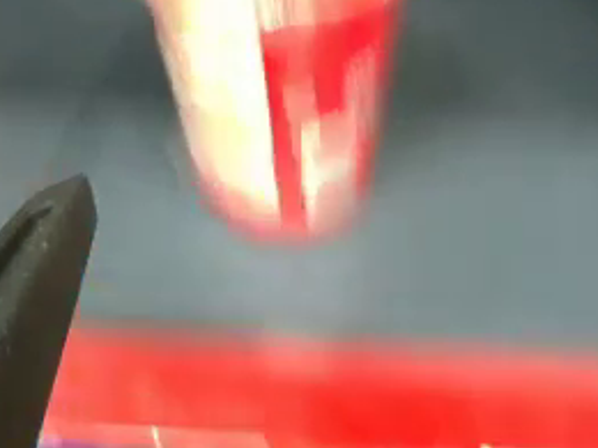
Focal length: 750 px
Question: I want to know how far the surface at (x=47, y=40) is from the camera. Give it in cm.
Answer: 37.4 cm.

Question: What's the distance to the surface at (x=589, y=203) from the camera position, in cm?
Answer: 28.1 cm.

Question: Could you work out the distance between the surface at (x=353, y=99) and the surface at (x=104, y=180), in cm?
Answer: 10.9 cm.

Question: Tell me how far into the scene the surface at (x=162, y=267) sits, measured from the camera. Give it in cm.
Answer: 26.8 cm.

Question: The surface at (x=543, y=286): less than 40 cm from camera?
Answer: Yes.

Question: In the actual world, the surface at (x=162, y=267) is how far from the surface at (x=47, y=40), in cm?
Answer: 16.8 cm.

